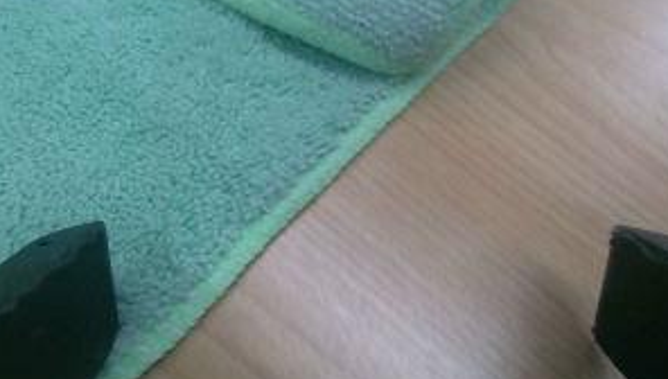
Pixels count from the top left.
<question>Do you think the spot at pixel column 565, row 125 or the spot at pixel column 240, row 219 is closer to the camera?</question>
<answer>spot at pixel column 240, row 219</answer>
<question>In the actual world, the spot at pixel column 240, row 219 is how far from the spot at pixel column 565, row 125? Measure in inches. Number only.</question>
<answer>3.3</answer>
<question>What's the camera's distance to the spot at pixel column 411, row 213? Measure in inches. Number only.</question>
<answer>4.3</answer>
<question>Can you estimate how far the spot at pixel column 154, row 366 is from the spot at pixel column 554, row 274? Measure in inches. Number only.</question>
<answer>3.3</answer>
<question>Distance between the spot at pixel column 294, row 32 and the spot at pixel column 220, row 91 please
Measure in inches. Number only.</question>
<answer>0.8</answer>
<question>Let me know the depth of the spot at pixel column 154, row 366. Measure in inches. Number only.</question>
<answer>3.5</answer>
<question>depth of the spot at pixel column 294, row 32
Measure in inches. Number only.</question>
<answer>4.3</answer>
